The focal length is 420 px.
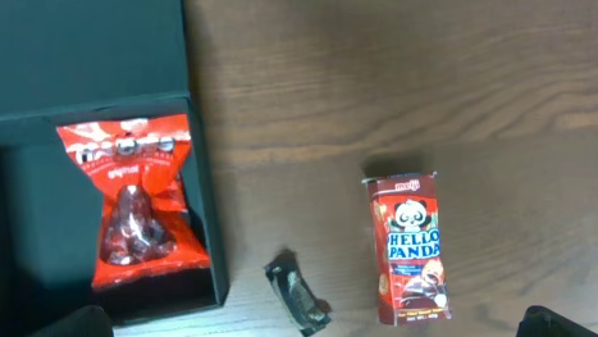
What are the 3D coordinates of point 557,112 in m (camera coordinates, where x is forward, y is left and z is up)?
(0.474, -0.301, 0.065)

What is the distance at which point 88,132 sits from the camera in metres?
0.370

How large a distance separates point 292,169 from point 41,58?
24.6 cm

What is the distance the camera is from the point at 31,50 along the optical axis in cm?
37.3

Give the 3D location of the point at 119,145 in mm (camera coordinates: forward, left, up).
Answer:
(374, 158, 20)

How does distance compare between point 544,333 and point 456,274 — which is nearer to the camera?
point 544,333

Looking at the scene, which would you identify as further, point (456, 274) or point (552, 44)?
point (552, 44)

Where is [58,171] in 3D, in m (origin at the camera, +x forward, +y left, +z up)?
(0.414, 0.236, -0.003)

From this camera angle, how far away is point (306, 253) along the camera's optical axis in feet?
1.405

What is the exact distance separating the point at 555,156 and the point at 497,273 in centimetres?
15.1

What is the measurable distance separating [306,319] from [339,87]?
0.244m

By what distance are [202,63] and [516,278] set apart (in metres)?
0.412

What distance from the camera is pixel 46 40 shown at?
378 millimetres

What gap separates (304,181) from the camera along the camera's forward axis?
43.7 centimetres

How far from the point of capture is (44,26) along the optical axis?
1.265 ft

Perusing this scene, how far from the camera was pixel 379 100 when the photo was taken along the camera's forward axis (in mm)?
455

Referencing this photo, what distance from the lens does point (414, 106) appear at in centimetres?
45.8

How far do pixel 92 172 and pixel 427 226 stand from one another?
30.9 centimetres

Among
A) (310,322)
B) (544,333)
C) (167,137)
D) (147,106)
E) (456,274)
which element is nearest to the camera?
(544,333)

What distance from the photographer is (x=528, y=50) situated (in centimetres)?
47.9

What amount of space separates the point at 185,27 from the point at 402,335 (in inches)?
15.59

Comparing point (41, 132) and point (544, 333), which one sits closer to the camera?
point (544, 333)

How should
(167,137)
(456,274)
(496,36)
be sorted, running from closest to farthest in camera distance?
(167,137)
(456,274)
(496,36)
